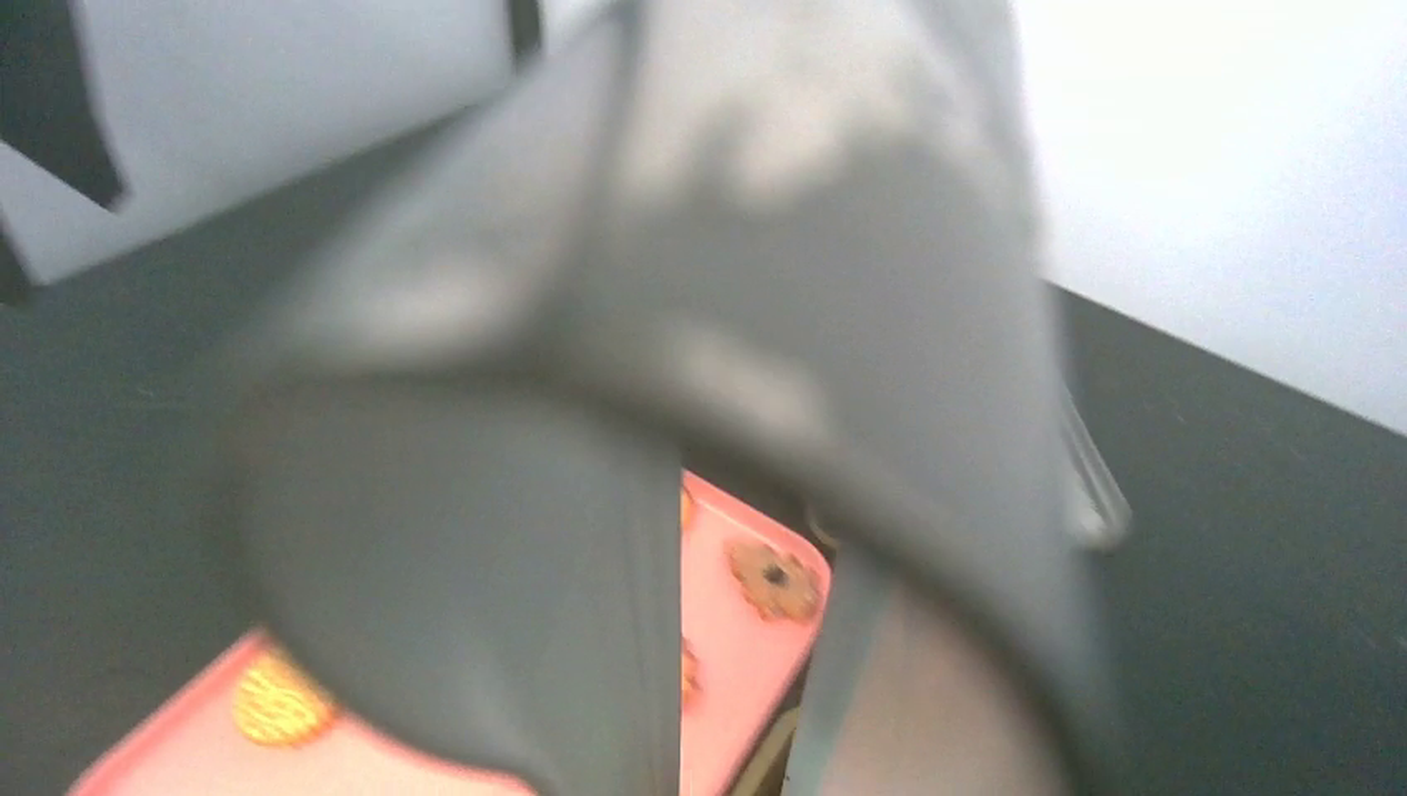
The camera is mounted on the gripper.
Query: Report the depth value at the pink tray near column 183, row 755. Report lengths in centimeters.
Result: The camera is 31.0 cm from the pink tray near column 183, row 755.
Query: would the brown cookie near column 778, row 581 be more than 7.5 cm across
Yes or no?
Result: No
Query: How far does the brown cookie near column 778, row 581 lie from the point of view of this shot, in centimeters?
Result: About 37.6 cm from the camera.
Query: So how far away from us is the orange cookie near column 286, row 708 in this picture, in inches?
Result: 12.4 in or so.
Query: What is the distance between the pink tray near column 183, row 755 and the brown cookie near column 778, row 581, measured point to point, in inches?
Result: Close to 11.1 in.
